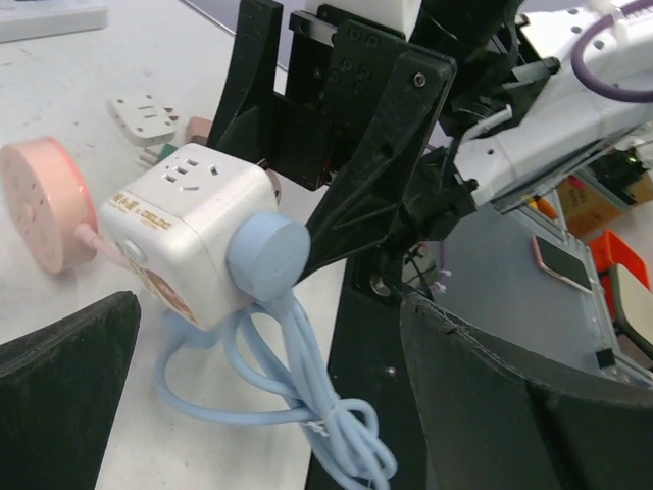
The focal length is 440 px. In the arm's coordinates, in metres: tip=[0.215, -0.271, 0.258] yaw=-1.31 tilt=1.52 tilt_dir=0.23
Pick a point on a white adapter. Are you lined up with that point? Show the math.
White adapter: pixel (145, 119)
Spot straight below the gripper: (110, 441)
Error right in the picture ~ -0.041 m (measured parallel to the ground, though from here the point appears right of the landing spot)
Error up in the picture ~ 0.319 m
Picture right, in the arm's axes = (cos(yaw), sin(yaw)) = (cos(-1.31), sin(-1.31)) = (0.258, -0.966)
Picture up, in the arm's axes = (-sin(yaw), cos(yaw)) = (0.966, 0.258)
Move = error right * picture right + error up * picture up = -0.041 * (0.258, -0.966) + 0.319 * (0.966, 0.258) = (0.298, 0.122) m
New position = tip + move = (0.215, -0.271) + (0.298, 0.122) = (0.513, -0.149) m
Length of the move = sqrt(0.298**2 + 0.122**2) = 0.322 m
Lined up (within 0.02 m)? 0.322 >= 0.02, so no
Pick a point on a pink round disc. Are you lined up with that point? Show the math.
Pink round disc: pixel (48, 199)
Spot straight below the gripper: (110, 441)
Error right in the picture ~ -0.090 m
Error up in the picture ~ 0.132 m
Picture right, in the arm's axes = (cos(yaw), sin(yaw)) = (cos(-1.31), sin(-1.31)) = (0.258, -0.966)
Picture up, in the arm's axes = (-sin(yaw), cos(yaw)) = (0.966, 0.258)
Move = error right * picture right + error up * picture up = -0.090 * (0.258, -0.966) + 0.132 * (0.966, 0.258) = (0.104, 0.121) m
New position = tip + move = (0.215, -0.271) + (0.104, 0.121) = (0.319, -0.150) m
Length of the move = sqrt(0.104**2 + 0.121**2) = 0.160 m
Lined up (within 0.02 m)? 0.160 >= 0.02, so no
